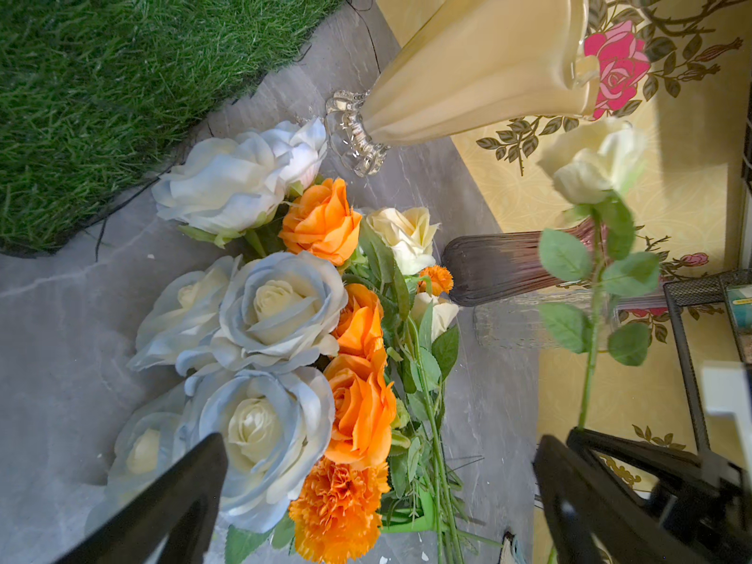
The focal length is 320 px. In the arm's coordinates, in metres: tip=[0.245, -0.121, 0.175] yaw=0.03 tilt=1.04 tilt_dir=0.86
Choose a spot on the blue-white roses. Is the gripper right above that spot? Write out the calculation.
Blue-white roses: pixel (263, 312)
Spot straight below the gripper: (224, 410)
Offset right in the image ≈ 0.013 m
Offset up in the image ≈ 0.048 m
Image right, in the arm's axes = (cos(yaw), sin(yaw)) = (cos(0.03), sin(0.03)) = (1.000, 0.030)
Image up, in the arm's axes = (-sin(yaw), cos(yaw)) = (-0.030, 1.000)
Move = offset right × image right + offset up × image up = 0.013 × (1.000, 0.030) + 0.048 × (-0.030, 1.000) = (0.012, 0.048) m
New position = tip + move = (0.245, -0.121) + (0.012, 0.048) = (0.257, -0.073) m
Distance to move = √(0.012² + 0.048²) = 0.049 m
Lined up (within 0.02 m)? 0.049 ≥ 0.02, so no
